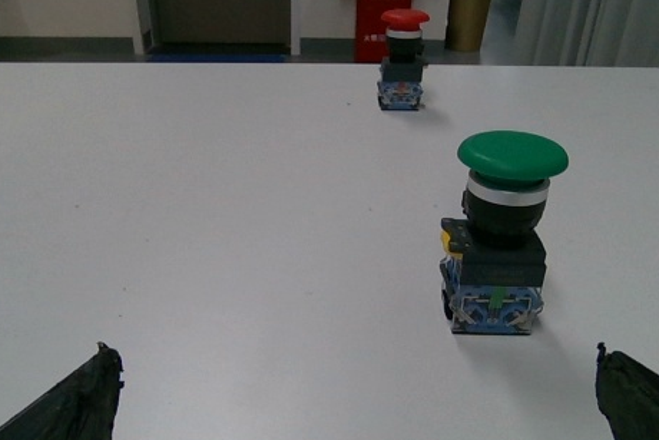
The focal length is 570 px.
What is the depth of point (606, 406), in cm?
9.7
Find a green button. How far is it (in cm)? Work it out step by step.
Pixel: (510, 159)
Opposite edges: (459, 158), (568, 158)
Size in pixels = 568 - 459 = 109 px
Physical size ≈ 3.7 cm
Depth = focal length · physical size / size in pixels = 570 · 3.7 / 109 = 19.3 cm
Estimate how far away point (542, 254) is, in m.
0.22
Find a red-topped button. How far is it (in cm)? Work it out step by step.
Pixel: (403, 17)
Opposite edges: (383, 20), (427, 20)
Size in pixels = 427 - 383 = 44 px
Physical size ≈ 3.5 cm
Depth = focal length · physical size / size in pixels = 570 · 3.5 / 44 = 45.3 cm
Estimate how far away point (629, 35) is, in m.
1.20
